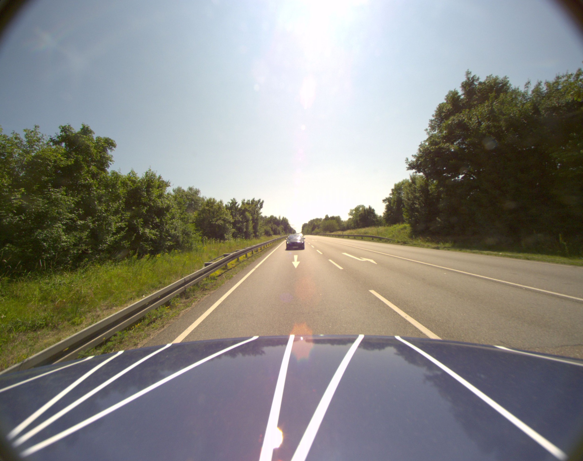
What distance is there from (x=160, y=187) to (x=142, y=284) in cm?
693

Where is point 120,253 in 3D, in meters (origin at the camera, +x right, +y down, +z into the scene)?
(-6.83, 0.82, 8.12)

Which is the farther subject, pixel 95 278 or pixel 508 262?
pixel 508 262

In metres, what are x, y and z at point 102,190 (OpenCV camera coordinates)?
(-7.35, -1.62, 7.93)

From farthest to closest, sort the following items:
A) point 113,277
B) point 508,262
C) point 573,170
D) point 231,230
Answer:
1. point 231,230
2. point 573,170
3. point 508,262
4. point 113,277

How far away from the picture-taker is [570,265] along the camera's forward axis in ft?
24.6

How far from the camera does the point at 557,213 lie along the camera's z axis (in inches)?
417

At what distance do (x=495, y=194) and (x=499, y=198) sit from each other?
1.11 feet

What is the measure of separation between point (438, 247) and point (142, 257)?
18.4 meters

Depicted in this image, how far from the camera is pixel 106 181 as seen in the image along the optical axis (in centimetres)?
774

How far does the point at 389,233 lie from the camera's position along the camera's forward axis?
29.0 meters

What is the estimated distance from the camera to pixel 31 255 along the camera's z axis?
5.14m

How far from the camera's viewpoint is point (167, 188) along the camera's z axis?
40.2 feet

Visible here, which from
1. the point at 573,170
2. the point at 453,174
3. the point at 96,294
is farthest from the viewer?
the point at 453,174

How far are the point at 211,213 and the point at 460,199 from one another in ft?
76.9

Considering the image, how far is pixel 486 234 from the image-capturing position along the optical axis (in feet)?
47.7

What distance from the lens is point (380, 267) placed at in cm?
882

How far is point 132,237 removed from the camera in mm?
8801

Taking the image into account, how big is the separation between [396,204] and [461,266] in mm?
40764

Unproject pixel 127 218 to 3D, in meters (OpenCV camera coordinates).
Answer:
(-7.11, -0.63, 8.83)

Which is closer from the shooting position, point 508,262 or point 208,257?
point 508,262

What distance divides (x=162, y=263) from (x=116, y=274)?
2507 millimetres

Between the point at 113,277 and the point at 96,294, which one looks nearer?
the point at 96,294
